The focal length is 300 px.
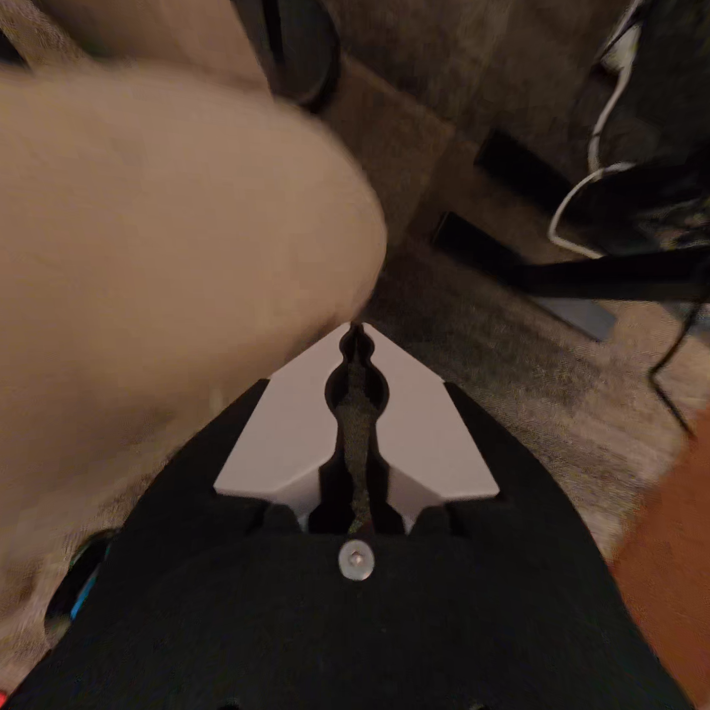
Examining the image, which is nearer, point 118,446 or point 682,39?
point 118,446

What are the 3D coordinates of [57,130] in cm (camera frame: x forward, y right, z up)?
(7.6, -7.6, 5.8)

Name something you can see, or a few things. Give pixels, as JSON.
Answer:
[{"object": "white cable", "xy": [566, 203]}]

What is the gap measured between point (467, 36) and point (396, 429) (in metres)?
0.93

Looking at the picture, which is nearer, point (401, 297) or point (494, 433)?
point (494, 433)

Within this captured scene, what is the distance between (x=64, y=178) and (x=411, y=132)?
2.512ft

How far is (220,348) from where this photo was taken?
121mm

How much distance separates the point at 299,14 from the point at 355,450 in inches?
37.17

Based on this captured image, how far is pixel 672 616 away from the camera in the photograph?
78 millimetres

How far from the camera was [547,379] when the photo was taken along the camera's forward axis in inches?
33.04

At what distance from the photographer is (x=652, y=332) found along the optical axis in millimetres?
851

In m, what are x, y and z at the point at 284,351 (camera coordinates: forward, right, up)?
(0.134, -0.032, 0.002)

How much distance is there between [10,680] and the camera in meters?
0.77

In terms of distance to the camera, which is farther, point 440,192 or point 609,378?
point 609,378

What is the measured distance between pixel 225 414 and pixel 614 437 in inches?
47.04

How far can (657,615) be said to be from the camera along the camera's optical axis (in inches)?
3.18

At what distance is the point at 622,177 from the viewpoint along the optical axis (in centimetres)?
61.7

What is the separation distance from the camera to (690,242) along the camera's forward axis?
2.297 feet
